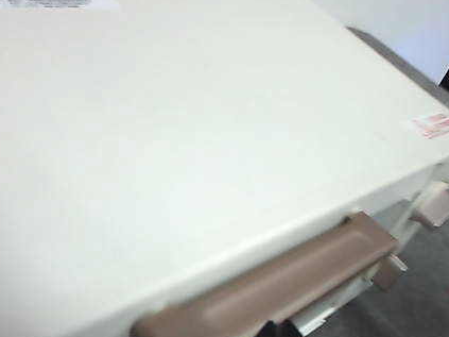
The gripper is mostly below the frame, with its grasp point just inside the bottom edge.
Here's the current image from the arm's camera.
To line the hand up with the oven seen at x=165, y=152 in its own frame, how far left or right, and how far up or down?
left by 5.1 cm, up by 2.4 cm

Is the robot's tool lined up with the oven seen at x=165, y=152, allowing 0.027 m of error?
no

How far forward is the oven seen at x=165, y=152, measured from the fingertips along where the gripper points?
10.3 cm

